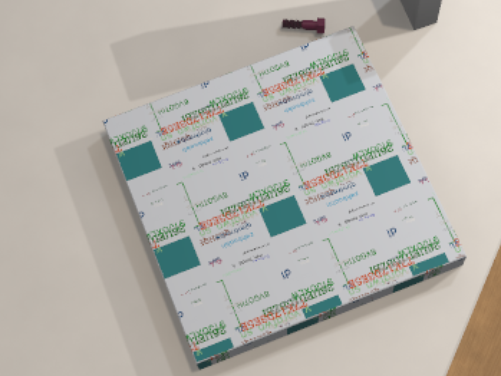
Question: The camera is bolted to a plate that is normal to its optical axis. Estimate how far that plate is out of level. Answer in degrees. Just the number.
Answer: 23

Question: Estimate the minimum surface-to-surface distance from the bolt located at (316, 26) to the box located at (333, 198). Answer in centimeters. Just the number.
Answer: 1.2

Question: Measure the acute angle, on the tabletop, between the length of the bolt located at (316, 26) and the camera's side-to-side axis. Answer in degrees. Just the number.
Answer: 6

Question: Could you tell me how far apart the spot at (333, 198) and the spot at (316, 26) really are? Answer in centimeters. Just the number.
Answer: 15.7

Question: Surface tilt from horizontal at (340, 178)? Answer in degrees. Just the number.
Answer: 0

